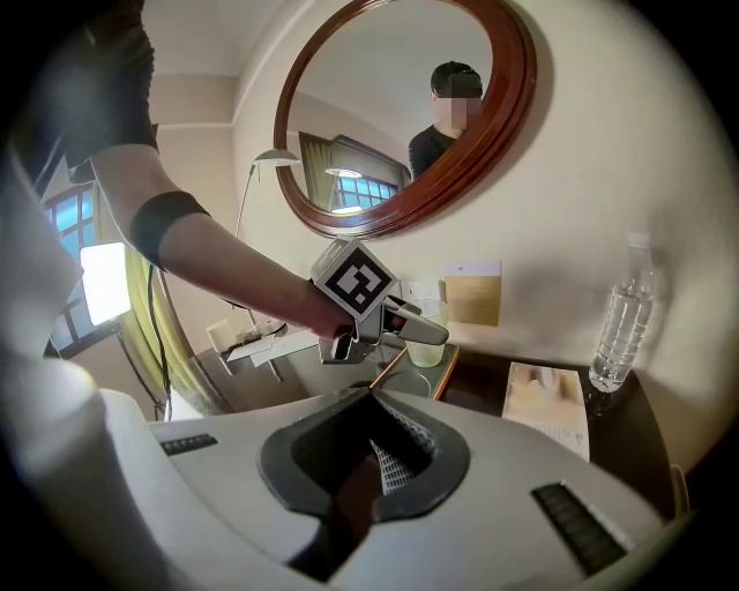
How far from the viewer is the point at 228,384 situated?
1.055 ft

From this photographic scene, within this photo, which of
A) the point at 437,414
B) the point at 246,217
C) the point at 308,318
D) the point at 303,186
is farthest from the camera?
the point at 246,217

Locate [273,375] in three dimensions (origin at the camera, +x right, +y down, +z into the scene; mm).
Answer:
(-226, 173, 347)

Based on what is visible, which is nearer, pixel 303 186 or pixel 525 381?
pixel 525 381

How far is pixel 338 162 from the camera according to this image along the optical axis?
0.38 meters

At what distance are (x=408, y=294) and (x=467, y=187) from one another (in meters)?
0.23

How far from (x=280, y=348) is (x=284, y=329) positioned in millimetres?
140

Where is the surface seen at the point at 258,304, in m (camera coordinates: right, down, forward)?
(-0.121, 0.005, 0.165)

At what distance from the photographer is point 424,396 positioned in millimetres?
221

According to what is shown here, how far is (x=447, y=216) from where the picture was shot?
0.902 ft

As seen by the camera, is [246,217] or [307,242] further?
[246,217]

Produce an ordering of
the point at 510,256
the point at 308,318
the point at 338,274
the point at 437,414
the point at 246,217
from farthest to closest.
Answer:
the point at 246,217, the point at 510,256, the point at 308,318, the point at 338,274, the point at 437,414

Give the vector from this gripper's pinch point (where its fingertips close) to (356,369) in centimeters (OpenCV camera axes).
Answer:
(-2.5, 8.8, 22.7)

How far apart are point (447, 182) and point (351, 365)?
37.9 centimetres

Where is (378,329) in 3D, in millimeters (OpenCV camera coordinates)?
(7, 35, 199)

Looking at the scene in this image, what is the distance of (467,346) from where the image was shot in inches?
12.84

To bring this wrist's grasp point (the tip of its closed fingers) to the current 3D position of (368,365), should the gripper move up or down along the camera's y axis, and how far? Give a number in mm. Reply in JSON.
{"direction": "down", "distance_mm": 81}

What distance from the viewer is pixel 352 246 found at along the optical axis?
16.8 cm

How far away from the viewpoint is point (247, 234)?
0.99m

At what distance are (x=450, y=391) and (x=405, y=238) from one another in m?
0.29

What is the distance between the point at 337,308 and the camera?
0.682 ft

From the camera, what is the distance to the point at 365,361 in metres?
0.35

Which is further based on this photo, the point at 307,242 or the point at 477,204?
the point at 307,242

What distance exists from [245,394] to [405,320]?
0.36 meters

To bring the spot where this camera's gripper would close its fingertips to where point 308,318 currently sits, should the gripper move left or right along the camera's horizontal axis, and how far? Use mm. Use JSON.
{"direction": "left", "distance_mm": 67}

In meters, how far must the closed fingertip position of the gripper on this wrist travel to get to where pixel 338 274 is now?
0.10

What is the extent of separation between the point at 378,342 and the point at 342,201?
36.9 centimetres
